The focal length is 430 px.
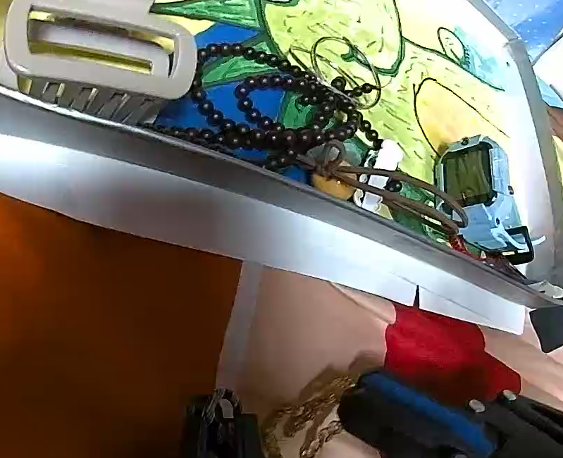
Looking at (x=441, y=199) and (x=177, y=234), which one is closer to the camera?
(x=177, y=234)

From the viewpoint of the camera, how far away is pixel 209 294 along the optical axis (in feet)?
0.487

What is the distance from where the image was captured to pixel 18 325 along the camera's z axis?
92 mm

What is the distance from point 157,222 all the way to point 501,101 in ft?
1.012

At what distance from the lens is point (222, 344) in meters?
0.145

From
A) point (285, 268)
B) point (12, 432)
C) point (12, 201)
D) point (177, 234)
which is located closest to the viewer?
point (12, 432)

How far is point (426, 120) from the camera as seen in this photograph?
9.54 inches

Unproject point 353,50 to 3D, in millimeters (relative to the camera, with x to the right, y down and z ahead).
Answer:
(43, -102, 230)

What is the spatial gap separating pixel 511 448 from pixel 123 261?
16.3cm

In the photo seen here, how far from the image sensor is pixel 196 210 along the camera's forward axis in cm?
15.0

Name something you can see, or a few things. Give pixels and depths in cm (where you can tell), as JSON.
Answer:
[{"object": "white tray", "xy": [141, 152], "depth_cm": 13.4}, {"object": "dark bead necklace", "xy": [275, 110]}]

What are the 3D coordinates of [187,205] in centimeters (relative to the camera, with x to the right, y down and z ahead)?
(-3.3, -0.9, 14.9)

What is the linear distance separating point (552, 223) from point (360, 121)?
0.181 meters

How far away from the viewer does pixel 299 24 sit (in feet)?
0.705

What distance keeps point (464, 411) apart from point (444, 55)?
0.820ft

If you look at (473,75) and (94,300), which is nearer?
(94,300)

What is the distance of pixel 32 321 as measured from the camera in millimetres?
95

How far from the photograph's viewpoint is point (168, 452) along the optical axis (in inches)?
4.09
